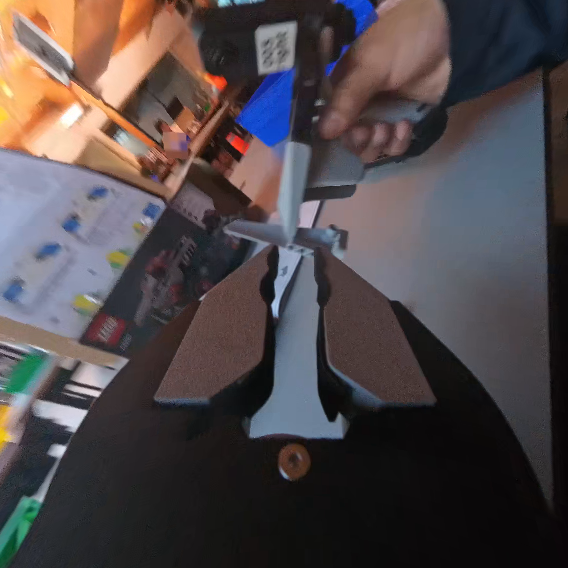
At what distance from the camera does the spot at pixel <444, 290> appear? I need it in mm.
181
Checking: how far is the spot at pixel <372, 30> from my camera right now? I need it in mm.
175
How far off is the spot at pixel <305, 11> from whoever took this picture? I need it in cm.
19
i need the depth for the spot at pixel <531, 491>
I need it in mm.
49
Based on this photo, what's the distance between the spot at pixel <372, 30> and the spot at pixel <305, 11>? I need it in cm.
6
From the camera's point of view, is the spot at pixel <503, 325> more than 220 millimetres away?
Nope.
